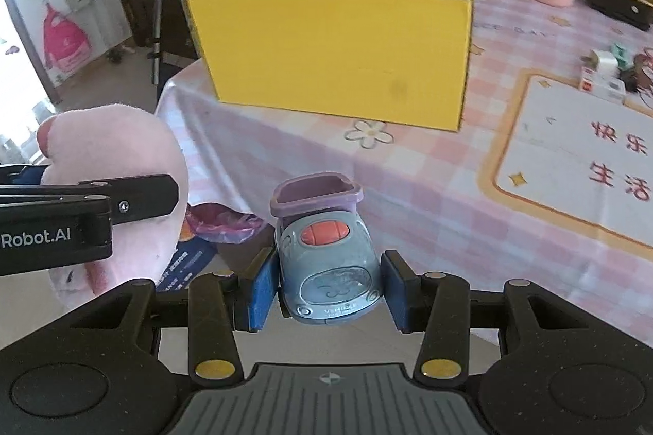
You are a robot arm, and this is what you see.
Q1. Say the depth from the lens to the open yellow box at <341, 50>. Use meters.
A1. About 0.288 m from the camera.

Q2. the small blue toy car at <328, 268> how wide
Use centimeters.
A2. Something like 3.1 cm.

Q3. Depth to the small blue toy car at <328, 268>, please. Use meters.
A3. 0.115 m, roughly.

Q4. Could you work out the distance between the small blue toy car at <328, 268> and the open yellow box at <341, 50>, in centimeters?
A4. About 21.1 cm, straight-line.

